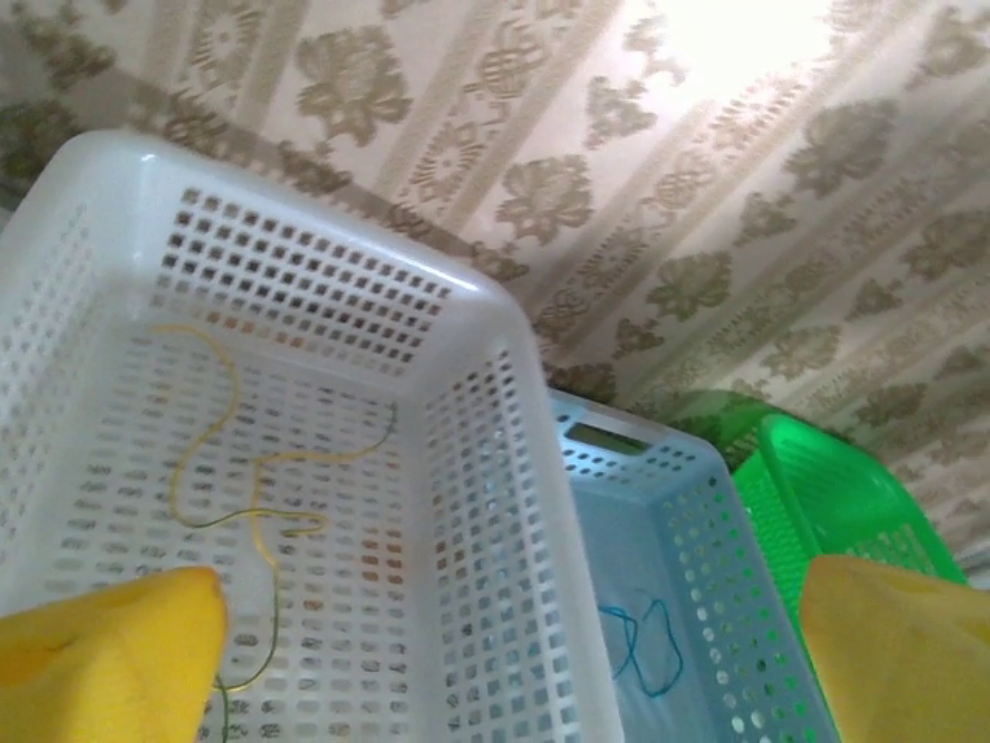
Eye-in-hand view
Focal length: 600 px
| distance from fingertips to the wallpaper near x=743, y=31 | 0.360m |
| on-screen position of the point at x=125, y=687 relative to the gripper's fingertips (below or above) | below |
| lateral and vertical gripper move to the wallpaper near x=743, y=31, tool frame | 0.134m right; 0.098m up |
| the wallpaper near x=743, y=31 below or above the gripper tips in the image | above |
